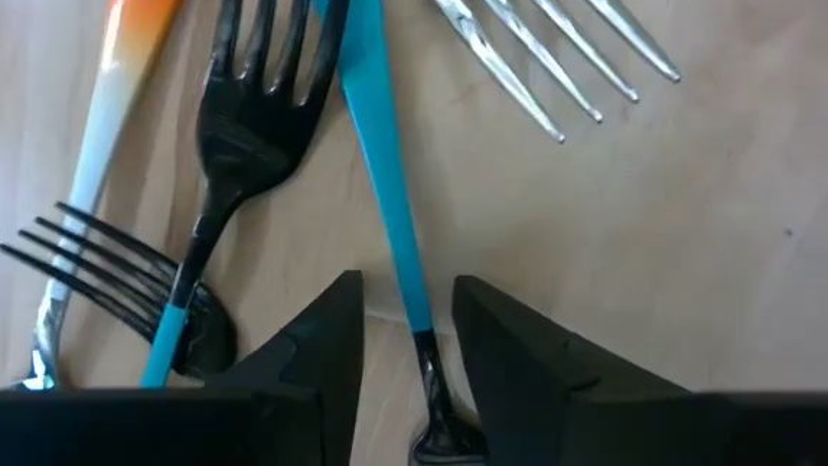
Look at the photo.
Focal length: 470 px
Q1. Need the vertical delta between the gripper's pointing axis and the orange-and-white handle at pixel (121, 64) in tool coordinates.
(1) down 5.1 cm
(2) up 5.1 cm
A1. (2) up 5.1 cm

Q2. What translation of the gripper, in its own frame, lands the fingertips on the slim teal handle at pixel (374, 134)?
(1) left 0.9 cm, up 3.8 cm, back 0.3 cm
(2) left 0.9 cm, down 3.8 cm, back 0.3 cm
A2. (1) left 0.9 cm, up 3.8 cm, back 0.3 cm

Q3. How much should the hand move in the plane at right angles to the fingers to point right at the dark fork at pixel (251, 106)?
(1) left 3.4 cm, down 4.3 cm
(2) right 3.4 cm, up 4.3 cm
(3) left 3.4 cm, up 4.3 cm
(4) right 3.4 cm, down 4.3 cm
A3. (3) left 3.4 cm, up 4.3 cm

